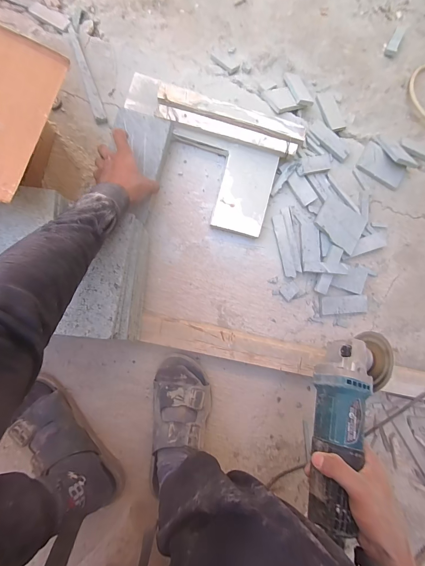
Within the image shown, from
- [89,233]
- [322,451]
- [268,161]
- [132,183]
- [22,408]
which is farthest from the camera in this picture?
[268,161]

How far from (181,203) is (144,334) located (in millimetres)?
270

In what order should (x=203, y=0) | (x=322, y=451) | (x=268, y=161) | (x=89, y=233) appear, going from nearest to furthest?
(x=89, y=233) < (x=322, y=451) < (x=268, y=161) < (x=203, y=0)

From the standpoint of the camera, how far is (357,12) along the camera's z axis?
0.686 meters

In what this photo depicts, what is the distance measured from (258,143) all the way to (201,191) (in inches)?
5.60

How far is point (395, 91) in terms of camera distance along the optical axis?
0.661 m

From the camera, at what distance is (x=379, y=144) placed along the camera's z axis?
0.606 metres

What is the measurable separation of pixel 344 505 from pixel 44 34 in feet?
3.074

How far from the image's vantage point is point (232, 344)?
511mm

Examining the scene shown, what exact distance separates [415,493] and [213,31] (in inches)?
44.17

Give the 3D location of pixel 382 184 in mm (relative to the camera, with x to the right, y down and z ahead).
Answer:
(376, -218, 598)

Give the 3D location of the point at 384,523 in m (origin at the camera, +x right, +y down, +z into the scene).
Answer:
(0.185, 0.258, 0.291)

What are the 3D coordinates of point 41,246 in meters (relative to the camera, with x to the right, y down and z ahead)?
(-0.166, -0.035, 0.263)

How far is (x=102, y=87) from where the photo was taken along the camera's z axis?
540 millimetres

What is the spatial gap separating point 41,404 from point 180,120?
56.3cm

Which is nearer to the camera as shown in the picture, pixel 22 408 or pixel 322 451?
pixel 322 451

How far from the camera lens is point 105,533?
0.511 meters

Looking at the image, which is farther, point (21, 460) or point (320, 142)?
point (320, 142)

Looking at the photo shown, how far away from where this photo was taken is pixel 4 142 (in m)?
0.318

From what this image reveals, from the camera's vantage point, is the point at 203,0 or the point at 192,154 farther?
the point at 203,0

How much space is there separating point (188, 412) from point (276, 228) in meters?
0.392

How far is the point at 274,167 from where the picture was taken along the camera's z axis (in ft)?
1.799

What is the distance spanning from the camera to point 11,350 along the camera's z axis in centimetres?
20.2
